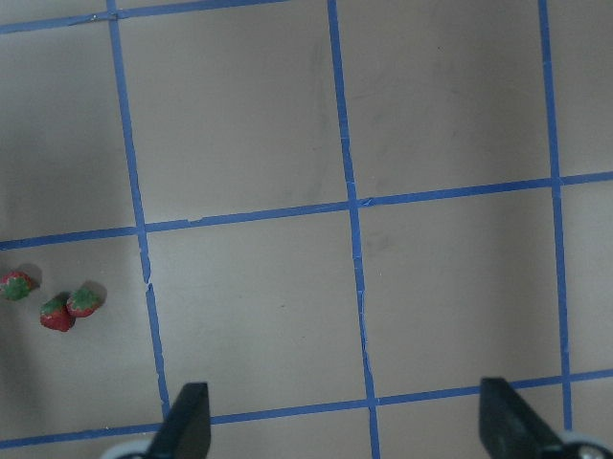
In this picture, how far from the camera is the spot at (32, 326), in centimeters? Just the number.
51.4

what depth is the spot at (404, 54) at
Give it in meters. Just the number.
0.496

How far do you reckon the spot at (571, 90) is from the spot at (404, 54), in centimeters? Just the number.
19.5

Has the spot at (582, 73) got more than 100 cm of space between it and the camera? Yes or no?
no

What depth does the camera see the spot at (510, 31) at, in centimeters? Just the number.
49.6

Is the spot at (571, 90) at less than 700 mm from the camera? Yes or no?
yes

